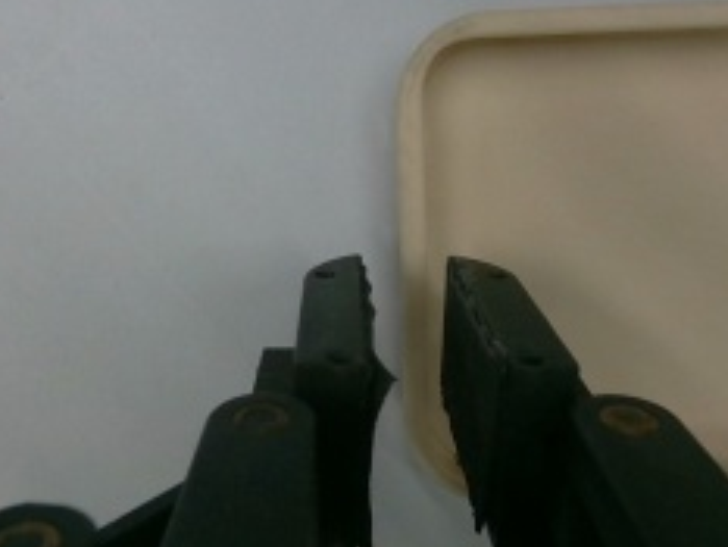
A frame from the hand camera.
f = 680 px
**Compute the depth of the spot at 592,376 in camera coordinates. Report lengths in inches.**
4.8 inches

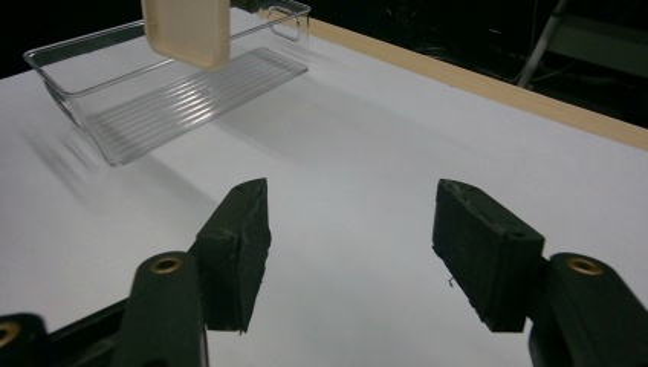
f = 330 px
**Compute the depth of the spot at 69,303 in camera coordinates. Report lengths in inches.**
8.0 inches

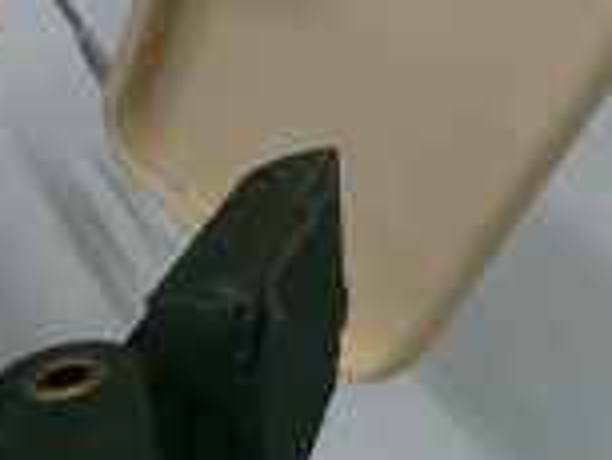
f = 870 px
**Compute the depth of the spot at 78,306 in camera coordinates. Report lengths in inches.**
12.5 inches

